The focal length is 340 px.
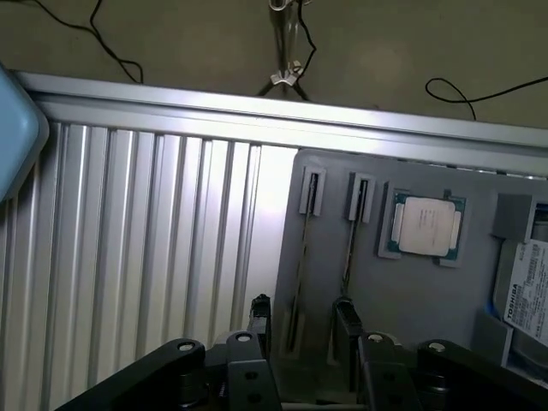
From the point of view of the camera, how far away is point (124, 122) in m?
0.272

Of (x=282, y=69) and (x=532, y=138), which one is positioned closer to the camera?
(x=532, y=138)

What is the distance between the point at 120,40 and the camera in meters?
1.083

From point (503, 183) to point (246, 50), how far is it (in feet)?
3.268

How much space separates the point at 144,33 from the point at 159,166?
1020mm

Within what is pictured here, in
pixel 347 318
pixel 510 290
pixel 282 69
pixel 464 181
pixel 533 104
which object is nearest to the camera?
pixel 347 318

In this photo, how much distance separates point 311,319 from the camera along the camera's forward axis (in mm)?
269

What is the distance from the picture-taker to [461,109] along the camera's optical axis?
1.096 m

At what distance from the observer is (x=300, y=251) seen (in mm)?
266

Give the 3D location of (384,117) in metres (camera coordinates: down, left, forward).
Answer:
(-0.073, -0.088, 0.266)

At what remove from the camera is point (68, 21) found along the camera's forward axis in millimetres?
1085

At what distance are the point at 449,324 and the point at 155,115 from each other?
0.949ft

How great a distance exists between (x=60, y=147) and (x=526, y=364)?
0.379m

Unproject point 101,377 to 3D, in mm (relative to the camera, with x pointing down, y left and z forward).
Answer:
(143, 146, 284)

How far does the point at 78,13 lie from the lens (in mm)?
1083

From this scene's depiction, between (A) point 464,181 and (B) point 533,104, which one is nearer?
(A) point 464,181

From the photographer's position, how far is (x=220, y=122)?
272 mm

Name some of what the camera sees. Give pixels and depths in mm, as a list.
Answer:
- CPU (425, 226): 250 mm
- drive (527, 290): 223 mm
- grey holder (412, 300): 265 mm
- ram (301, 257): 263 mm
- ribbed table (145, 257): 279 mm
